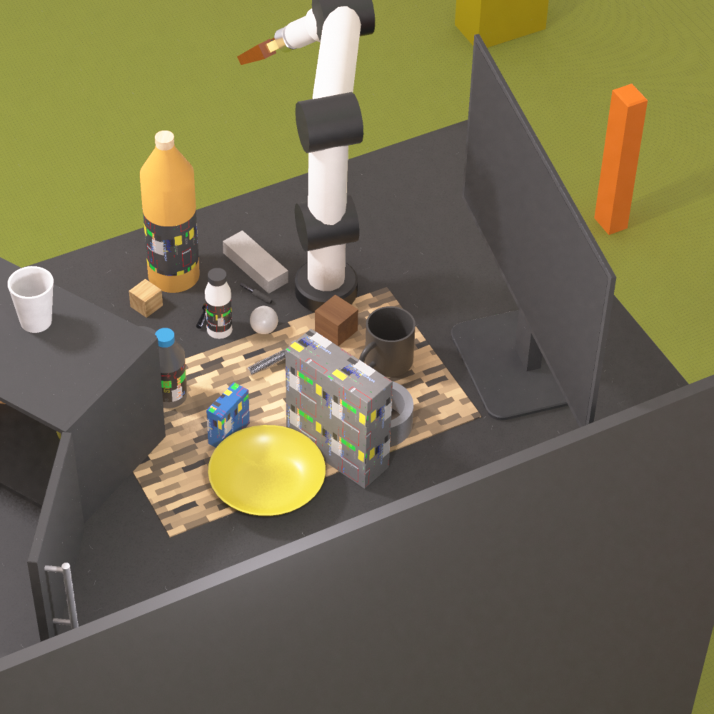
**Question:** Estimate the camera's range to the block at (336,320).
1: 33.4 feet 2: 15.9 feet 3: 23.0 feet 4: 10.9 feet
**Answer:** 4

**Question:** How far is the bottle at (170,217) from where the picture was taken?
1: 2.6 feet 2: 5.3 feet 3: 1.3 feet 4: 10.9 feet
**Answer:** 4

**Question:** What depth does the camera see the bolt at (267,362) at?
1: 10.9 feet 2: 7.4 feet
**Answer:** 1

**Question:** Camera distance of the spot at (236,435)?
1: 10.5 feet 2: 5.7 feet
**Answer:** 1

**Question:** what's the real distance the bottle at (170,217) to the block at (336,320)
1: 4.5 feet 2: 2.2 feet 3: 1.0 feet
**Answer:** 3

**Question:** Depth to the box at (228,414), please.
1: 6.5 feet 2: 10.4 feet
**Answer:** 2

**Question:** Tell me the distance from the viewpoint to the spot at (560,630).
1: 10.9 feet 2: 4.9 feet 3: 23.8 feet 4: 52.4 feet
**Answer:** 1

